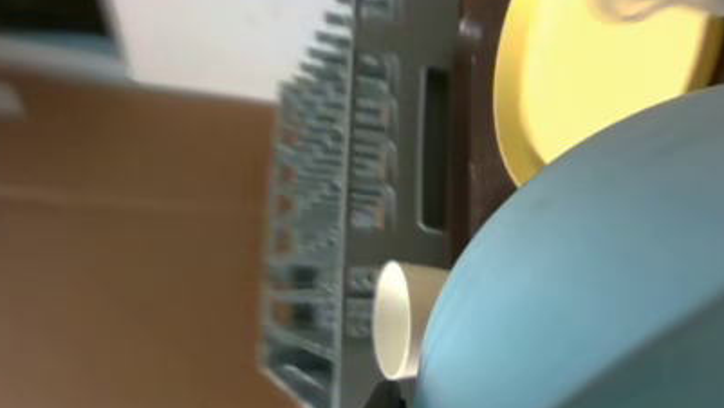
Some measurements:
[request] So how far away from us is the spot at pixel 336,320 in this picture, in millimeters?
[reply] approx. 477 mm
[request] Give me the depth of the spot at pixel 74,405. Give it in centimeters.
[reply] approx. 102.7 cm
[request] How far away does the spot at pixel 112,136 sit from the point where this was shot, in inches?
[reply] approx. 43.3 in
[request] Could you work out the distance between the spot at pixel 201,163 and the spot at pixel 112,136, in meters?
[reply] approx. 0.159 m
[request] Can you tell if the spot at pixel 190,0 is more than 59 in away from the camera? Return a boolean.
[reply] false
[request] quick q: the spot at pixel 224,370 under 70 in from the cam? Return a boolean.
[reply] true
